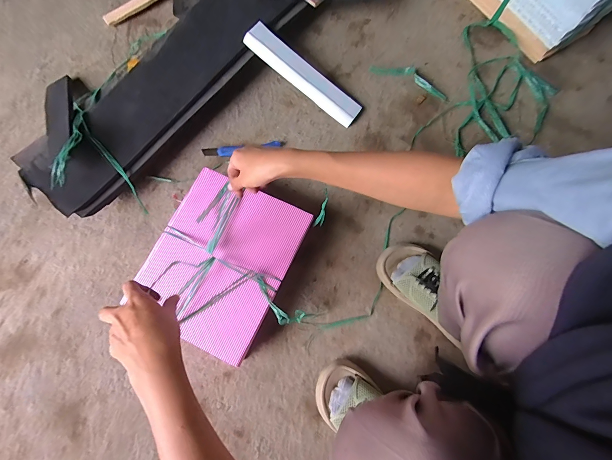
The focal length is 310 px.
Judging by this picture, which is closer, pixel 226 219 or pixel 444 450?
pixel 444 450

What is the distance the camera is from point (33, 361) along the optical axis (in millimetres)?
575

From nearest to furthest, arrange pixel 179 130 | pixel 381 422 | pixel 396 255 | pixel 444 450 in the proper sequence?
pixel 444 450 < pixel 381 422 < pixel 396 255 < pixel 179 130

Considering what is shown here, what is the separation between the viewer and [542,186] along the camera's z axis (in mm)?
248

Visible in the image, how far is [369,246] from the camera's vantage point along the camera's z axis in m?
0.63

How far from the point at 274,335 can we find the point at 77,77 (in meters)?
0.73

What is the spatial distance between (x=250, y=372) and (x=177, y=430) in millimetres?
333

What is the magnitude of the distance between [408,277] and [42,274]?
71.5 centimetres

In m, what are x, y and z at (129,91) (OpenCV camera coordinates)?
(-0.352, -0.275, 0.616)

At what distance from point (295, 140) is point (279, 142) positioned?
0.04 meters

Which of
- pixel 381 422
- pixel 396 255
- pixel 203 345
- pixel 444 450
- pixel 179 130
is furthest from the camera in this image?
pixel 179 130

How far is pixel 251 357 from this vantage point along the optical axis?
0.58 meters

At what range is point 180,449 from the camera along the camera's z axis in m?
0.25

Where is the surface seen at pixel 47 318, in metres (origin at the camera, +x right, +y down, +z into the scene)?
(-0.496, 0.169, 0.594)

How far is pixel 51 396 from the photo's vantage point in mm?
556

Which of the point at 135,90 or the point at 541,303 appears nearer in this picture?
the point at 541,303

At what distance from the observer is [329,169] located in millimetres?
358

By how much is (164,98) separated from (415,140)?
536 mm

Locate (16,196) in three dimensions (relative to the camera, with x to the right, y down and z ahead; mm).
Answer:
(-603, -70, 646)

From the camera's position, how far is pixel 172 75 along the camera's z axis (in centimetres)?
64.9

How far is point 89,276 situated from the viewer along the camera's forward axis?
612 mm

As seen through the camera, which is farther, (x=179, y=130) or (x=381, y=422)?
(x=179, y=130)

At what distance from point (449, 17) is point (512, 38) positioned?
0.16m
